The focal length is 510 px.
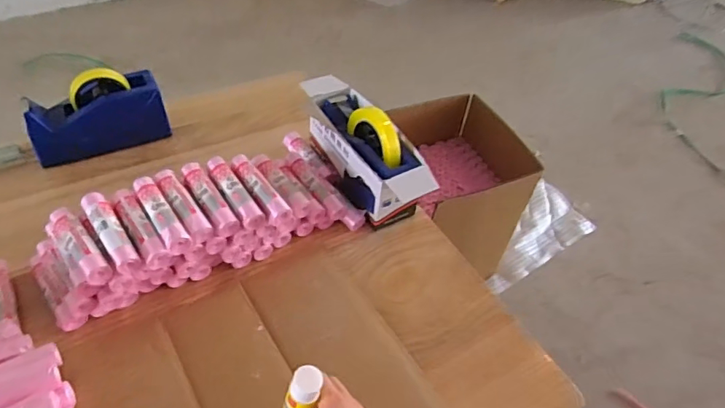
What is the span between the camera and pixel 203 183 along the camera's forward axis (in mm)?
660

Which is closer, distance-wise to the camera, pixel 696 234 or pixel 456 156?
pixel 456 156

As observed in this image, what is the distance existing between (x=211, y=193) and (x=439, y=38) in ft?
5.913

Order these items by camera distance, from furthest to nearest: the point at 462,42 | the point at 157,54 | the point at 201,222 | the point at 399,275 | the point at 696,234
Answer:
the point at 462,42 > the point at 157,54 > the point at 696,234 > the point at 399,275 > the point at 201,222

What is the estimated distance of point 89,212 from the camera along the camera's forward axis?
60.5 cm

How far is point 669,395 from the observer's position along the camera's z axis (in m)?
1.226

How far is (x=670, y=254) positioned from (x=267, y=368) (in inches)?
49.28

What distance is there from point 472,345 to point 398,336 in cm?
9.1

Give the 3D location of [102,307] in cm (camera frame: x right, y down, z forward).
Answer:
(-31.1, 12.3, 59.9)

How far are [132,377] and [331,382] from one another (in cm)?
23.8

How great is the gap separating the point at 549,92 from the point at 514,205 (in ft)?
3.054

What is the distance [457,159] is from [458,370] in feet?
2.396

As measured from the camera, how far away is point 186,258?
0.624 meters

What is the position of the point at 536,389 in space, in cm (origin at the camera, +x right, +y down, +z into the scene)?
(20.3, 21.6, 60.0)

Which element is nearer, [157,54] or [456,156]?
[456,156]

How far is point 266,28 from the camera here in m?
2.092

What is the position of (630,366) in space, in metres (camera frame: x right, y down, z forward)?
(0.663, 0.402, 1.282)

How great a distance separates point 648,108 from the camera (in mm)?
1812

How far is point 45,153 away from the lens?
0.758 m

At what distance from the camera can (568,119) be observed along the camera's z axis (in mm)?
1729

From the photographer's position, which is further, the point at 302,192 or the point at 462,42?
the point at 462,42

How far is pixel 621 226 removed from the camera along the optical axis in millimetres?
1494

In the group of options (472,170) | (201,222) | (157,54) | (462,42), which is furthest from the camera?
(462,42)
